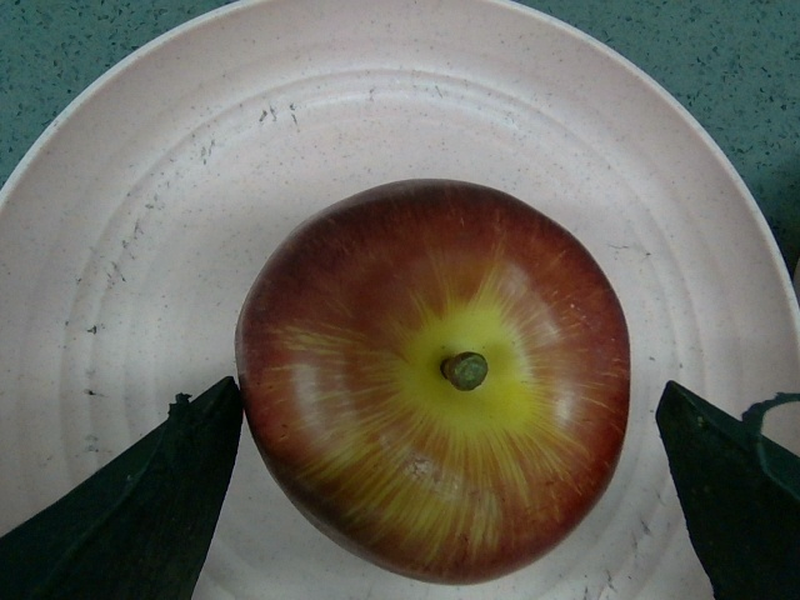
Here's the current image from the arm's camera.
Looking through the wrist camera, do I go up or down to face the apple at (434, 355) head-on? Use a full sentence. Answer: As shown by the wrist cam, the gripper reaches the apple at (434, 355) in aim by moving up.
